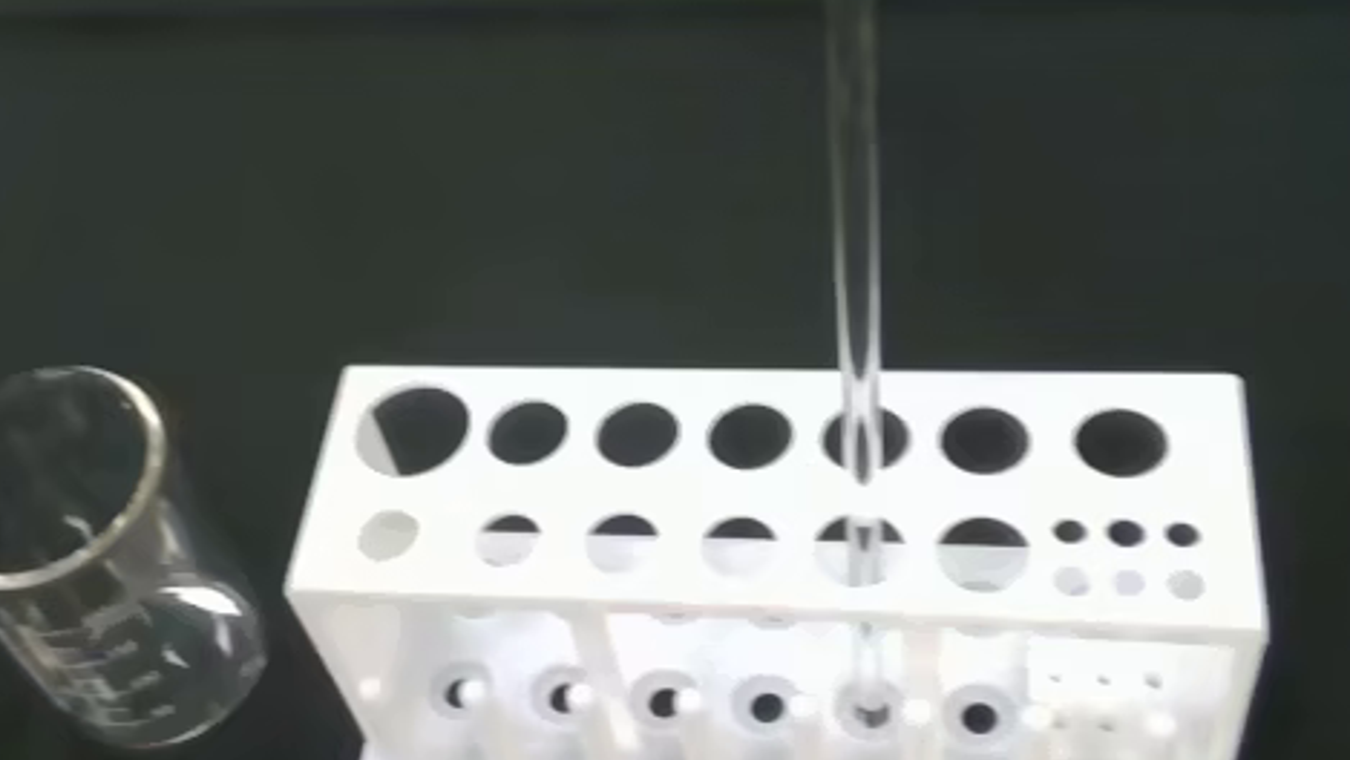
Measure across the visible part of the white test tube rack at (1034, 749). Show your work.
Physical span ≈ 22.6 cm
Edges: (311, 635), (1261, 645)
Apparent span = sqrt((1261 - 311)^2 + (645 - 635)^2) = 950 px
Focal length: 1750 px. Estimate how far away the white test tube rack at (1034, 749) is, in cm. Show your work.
Depth = focal length * physical span / apparent span = 1750 * 22.6 / 950 = 41.6 cm
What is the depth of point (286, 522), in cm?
55.0
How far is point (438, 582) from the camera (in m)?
0.421
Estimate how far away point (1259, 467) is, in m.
0.513
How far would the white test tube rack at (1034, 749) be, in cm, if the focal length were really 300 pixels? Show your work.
Depth = focal length * physical span / apparent span = 300 * 22.6 / 950 = 7.1 cm
